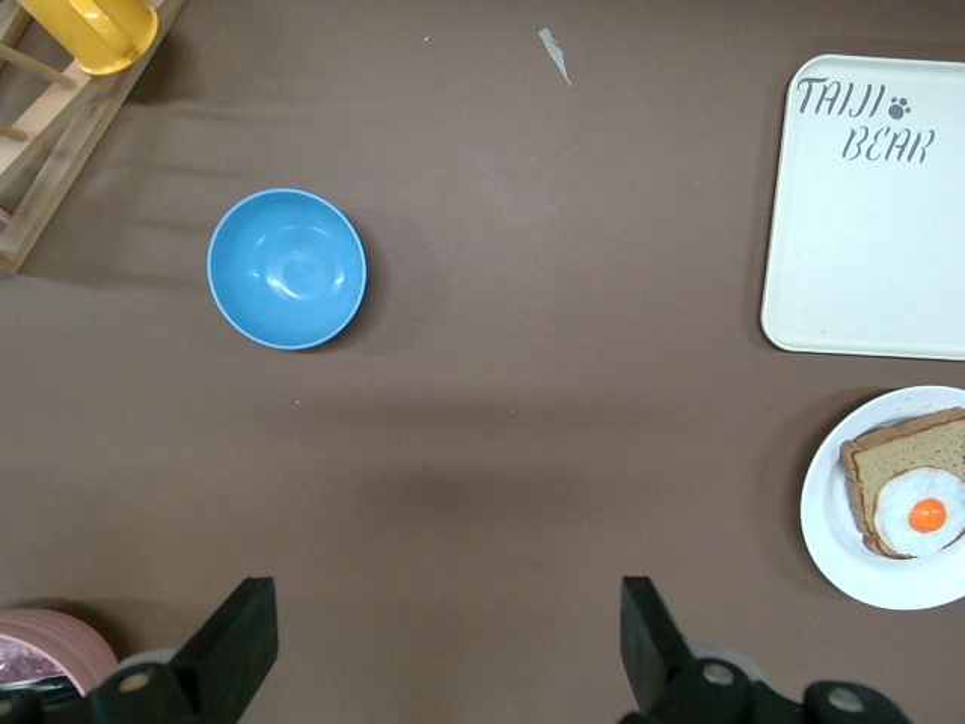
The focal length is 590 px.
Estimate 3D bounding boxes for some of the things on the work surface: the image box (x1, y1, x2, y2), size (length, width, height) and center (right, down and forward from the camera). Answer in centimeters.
- blue bowl: [207, 189, 366, 350], [13.3, 12.6, 4.9], [-16.8, -8.0, 52.0] cm

